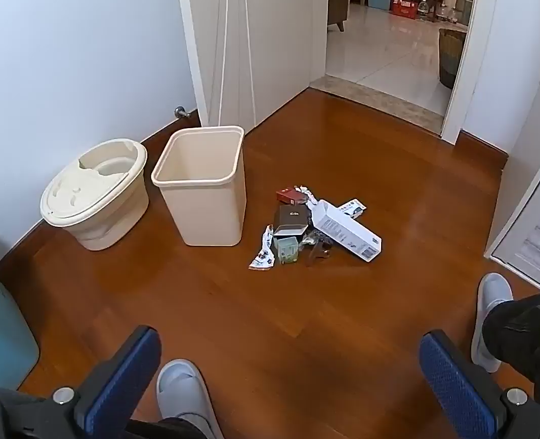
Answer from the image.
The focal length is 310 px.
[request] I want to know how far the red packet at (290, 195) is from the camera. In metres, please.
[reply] 0.965 m.
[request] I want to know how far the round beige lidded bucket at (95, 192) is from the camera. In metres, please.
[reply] 0.779 m.
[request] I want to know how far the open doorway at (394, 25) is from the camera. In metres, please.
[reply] 3.151 m.
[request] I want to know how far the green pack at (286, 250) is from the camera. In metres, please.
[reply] 0.797 m.
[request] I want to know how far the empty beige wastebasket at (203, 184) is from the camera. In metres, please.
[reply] 0.692 m.
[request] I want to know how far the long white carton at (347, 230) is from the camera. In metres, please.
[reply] 0.764 m.
